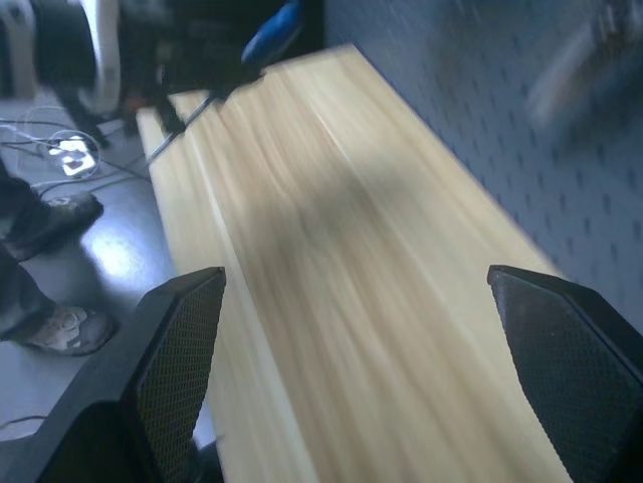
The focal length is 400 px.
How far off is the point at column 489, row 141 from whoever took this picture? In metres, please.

0.338 metres

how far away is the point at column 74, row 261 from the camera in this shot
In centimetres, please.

104.5 centimetres

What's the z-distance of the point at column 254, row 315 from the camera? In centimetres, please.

31.4 centimetres

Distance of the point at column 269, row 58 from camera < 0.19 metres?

nope

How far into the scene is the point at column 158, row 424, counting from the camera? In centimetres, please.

6.4 centimetres

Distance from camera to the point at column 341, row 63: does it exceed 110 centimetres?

nope

